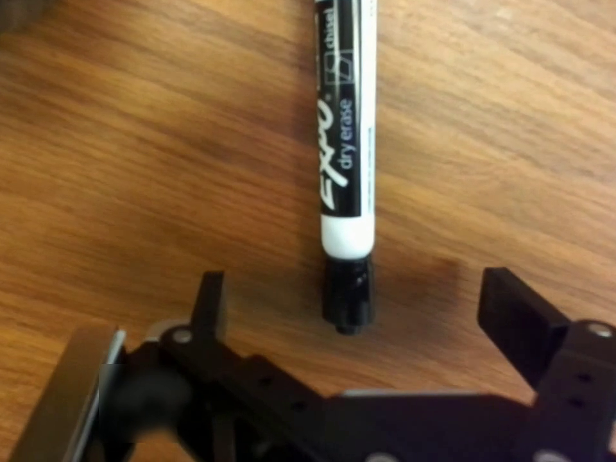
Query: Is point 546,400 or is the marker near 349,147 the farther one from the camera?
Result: marker near 349,147
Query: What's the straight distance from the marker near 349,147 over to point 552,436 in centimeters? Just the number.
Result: 10.5
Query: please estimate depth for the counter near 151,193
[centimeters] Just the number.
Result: 17.5
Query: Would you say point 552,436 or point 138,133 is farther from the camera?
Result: point 138,133
